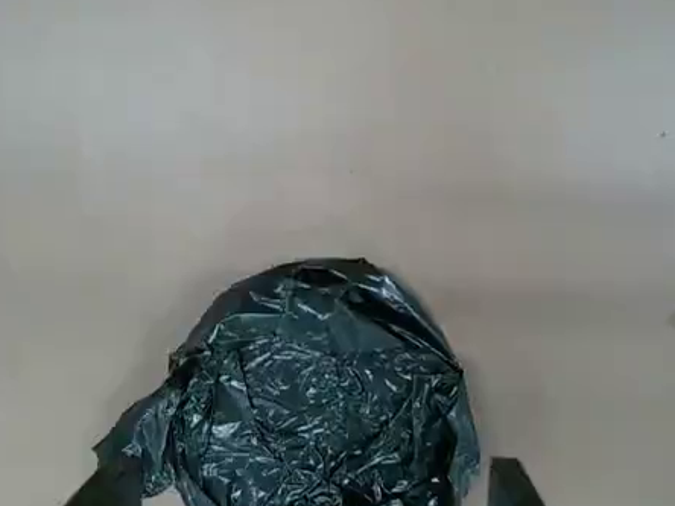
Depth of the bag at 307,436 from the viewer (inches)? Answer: about 24.2 inches
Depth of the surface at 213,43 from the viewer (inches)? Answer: about 21.8 inches
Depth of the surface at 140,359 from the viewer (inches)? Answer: about 24.1 inches
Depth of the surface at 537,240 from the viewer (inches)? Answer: about 22.7 inches
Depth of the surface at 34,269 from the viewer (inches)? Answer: about 23.6 inches
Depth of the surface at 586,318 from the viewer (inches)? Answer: about 23.2 inches
